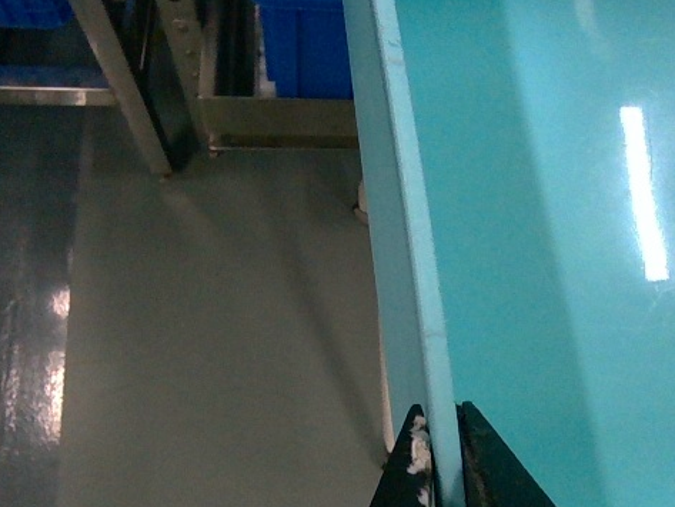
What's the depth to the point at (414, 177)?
The z-distance from the camera to the point at (414, 177) is 8.9 cm.
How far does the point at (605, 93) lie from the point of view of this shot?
Measured from the camera, the point at (605, 93) is 21.7 cm away.
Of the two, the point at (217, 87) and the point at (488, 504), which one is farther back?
Between the point at (217, 87) and the point at (488, 504), the one lying at greater depth is the point at (217, 87).
